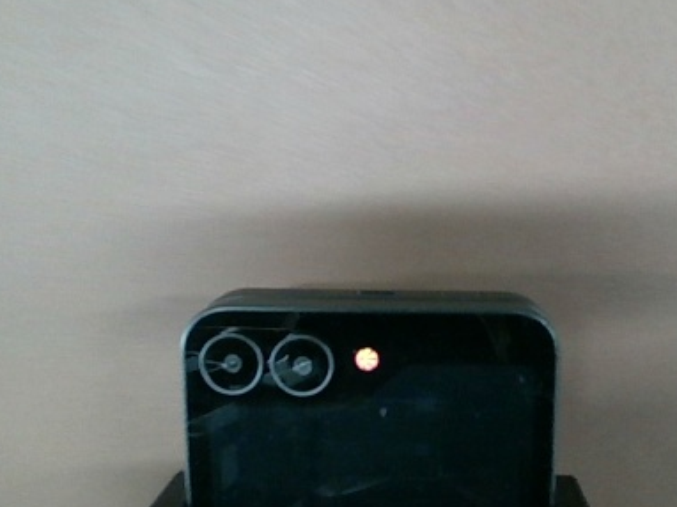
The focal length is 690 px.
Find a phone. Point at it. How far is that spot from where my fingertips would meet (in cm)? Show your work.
Where the fingertips would meet: pixel (375, 501), depth ~ 16.4 cm
Phone: pixel (371, 428), depth ~ 13.1 cm
Ahead = object depth - fingertip depth = 13.1 - 16.4 = -3.3 cm
Right of the fingertips ~ 0.1 cm
Down from the fingertips ~ -2.7 cm
Straight-line distance = sqrt(ahead**2 + right**2 + down**2) = sqrt((-3.3)**2 + 0.1**2 + (-2.7)**2) = 4.3 cm
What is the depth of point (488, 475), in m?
0.132
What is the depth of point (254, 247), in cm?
16.7
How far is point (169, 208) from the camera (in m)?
0.165
